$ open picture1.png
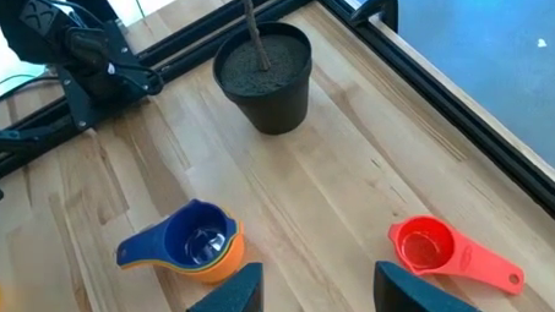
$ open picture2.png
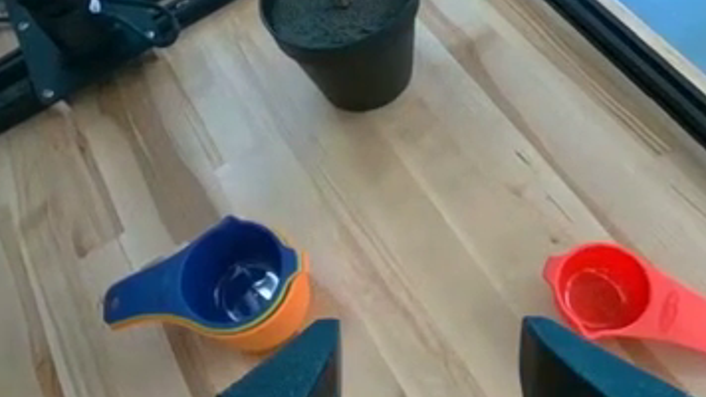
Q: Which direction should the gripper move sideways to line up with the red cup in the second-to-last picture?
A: Right.
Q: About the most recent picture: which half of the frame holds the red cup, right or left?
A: Right.
